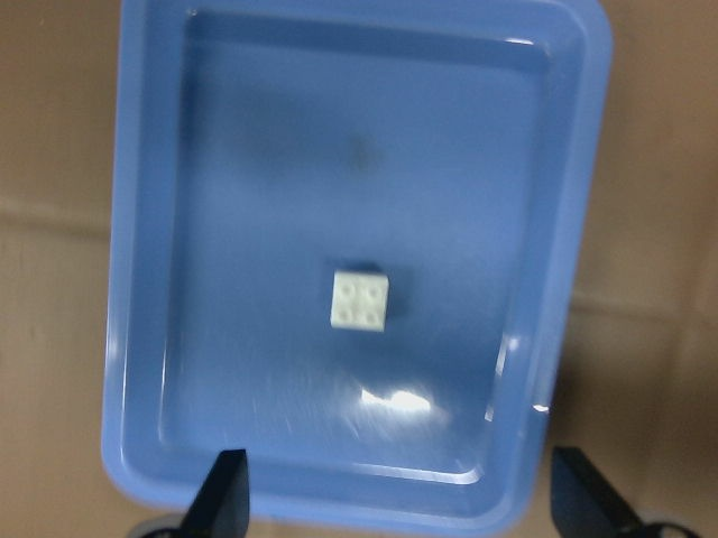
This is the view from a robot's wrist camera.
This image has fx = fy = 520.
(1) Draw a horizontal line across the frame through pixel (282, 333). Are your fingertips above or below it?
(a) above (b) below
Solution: b
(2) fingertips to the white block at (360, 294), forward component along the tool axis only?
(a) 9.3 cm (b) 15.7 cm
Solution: b
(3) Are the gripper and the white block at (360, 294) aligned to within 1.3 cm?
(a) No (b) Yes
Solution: a
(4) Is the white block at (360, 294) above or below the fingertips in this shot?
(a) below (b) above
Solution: b
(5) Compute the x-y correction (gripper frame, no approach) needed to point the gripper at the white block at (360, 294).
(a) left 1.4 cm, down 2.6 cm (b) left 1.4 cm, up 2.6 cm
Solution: b
